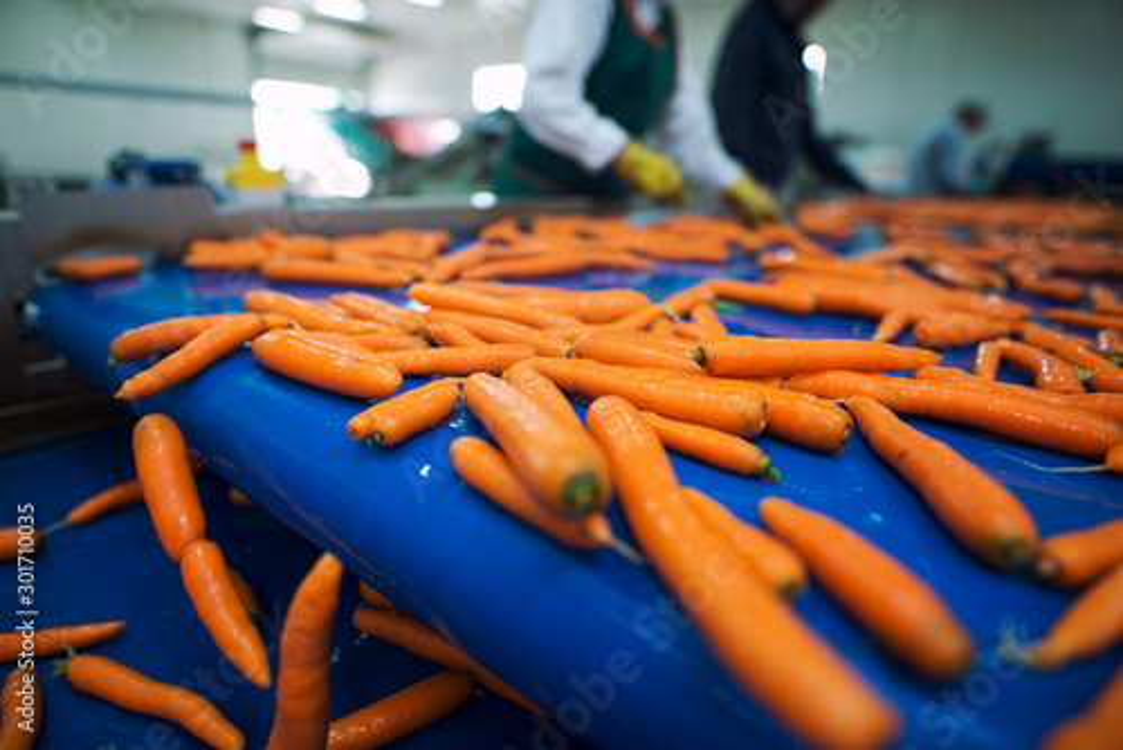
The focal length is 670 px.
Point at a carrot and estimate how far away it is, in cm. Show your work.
Location: (805, 355)
Edges: (692, 355), (939, 355)
Apparent size = 939 - 692 = 247 px
True size ≈ 16.0 cm
Distance = focal length × true size / apparent size = 670 × 16.0 / 247 = 43.4 cm
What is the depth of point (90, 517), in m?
0.537
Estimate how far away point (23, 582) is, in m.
0.483
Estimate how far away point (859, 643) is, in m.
0.294
